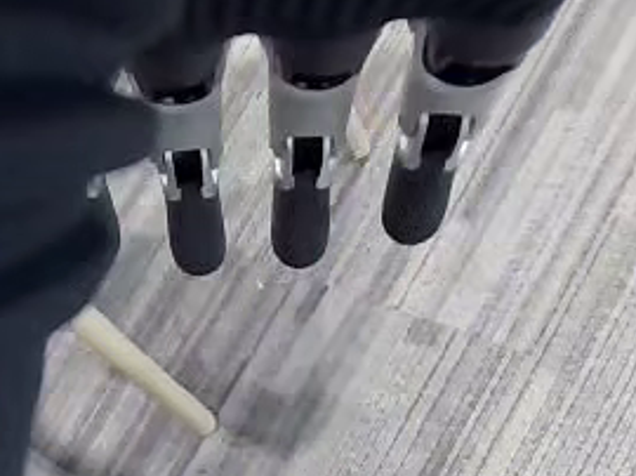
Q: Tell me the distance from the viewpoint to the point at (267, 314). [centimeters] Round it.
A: 72 centimeters
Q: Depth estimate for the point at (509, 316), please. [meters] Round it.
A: 0.65 meters
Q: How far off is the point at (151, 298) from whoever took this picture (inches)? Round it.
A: 30 inches
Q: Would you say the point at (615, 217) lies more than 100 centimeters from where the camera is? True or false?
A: false
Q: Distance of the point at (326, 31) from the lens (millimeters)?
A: 97 millimeters
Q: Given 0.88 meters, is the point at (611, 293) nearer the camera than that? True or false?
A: true
